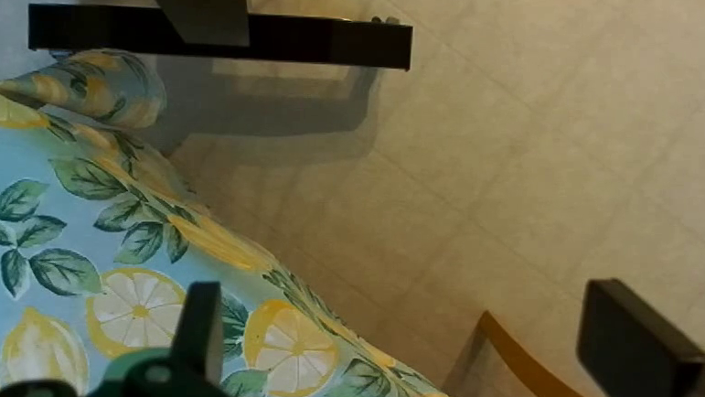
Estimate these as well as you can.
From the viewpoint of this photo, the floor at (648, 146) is 127 centimetres away.
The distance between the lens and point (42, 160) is 45 centimetres.
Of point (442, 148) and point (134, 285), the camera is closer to point (134, 285).
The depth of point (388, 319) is 125 centimetres.
